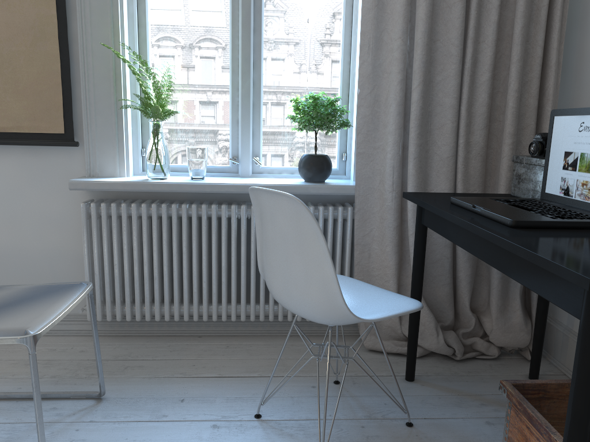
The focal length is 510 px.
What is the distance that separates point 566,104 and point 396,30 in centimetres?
84

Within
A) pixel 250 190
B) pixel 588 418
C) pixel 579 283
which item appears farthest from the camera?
pixel 250 190

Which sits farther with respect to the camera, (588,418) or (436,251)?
(436,251)

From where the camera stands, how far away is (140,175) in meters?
2.41

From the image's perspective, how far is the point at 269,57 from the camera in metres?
2.39

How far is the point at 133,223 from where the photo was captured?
224 cm

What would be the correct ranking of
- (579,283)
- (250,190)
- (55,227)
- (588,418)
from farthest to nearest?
(55,227), (250,190), (588,418), (579,283)

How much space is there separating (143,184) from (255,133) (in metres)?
0.59

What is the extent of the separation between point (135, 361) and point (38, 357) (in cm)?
42

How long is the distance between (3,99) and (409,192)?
69.6 inches

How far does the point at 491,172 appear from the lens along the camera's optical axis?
223cm

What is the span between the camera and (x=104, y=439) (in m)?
1.63

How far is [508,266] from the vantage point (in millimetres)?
1247

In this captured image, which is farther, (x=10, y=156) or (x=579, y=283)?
(x=10, y=156)

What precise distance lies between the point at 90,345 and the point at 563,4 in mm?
2487

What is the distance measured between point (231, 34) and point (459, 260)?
4.73ft

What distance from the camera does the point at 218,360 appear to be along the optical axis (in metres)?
2.20

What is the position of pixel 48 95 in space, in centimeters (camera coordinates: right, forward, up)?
(-107, 221, 58)

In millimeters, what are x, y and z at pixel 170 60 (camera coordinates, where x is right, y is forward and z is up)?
(-576, 2368, 787)

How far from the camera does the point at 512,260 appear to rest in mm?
1227

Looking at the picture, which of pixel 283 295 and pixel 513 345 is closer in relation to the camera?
pixel 283 295

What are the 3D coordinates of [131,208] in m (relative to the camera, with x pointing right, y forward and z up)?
(-0.71, 2.23, 0.09)

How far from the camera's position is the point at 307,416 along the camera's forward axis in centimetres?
179
